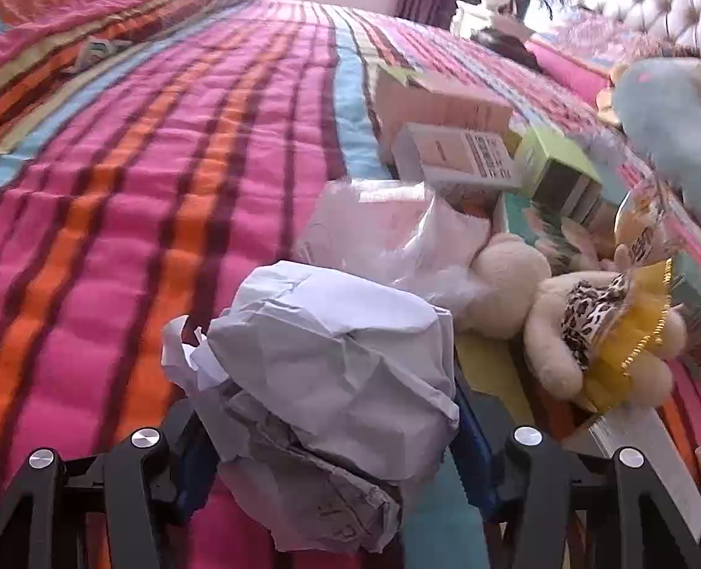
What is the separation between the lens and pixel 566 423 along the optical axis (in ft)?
0.47

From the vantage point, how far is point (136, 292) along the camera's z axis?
14.5cm

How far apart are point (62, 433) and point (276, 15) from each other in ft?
2.98

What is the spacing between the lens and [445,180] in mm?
219

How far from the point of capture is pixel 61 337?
0.394ft

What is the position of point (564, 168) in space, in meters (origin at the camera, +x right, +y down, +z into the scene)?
(0.140, -0.074, 0.208)

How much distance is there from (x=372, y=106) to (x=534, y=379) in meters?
0.29

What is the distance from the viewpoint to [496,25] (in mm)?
1281

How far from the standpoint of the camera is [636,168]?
1.607 feet

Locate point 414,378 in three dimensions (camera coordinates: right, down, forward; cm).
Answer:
(1.4, 2.0, 7.9)

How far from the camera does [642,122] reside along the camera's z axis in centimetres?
58.5

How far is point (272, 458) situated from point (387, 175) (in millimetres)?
214

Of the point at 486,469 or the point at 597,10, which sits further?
the point at 597,10

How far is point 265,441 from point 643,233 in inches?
9.75

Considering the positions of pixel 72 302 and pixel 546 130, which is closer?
pixel 72 302

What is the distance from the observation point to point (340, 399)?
70 millimetres

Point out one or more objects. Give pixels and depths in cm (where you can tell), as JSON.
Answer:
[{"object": "clear plastic bag", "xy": [391, 225]}, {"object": "yellow skirt", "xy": [633, 332], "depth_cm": 11.4}, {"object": "striped bedspread", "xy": [91, 244], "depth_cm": 15.6}, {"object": "crumpled grey paper wad", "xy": [336, 366], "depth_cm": 7.1}]

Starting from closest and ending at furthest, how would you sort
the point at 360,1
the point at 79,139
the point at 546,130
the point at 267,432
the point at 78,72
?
the point at 267,432
the point at 79,139
the point at 546,130
the point at 78,72
the point at 360,1
